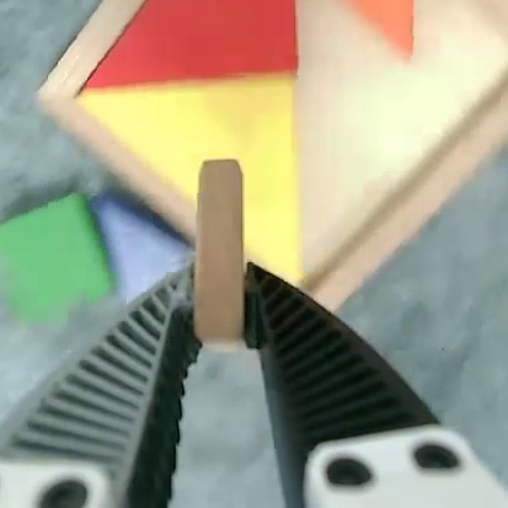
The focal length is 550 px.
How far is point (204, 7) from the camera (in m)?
0.17
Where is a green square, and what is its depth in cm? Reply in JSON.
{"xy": [49, 250], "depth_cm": 18.7}
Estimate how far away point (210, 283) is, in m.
0.11
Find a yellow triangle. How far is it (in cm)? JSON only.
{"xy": [178, 126], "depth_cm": 17.7}
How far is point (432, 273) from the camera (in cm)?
19.7
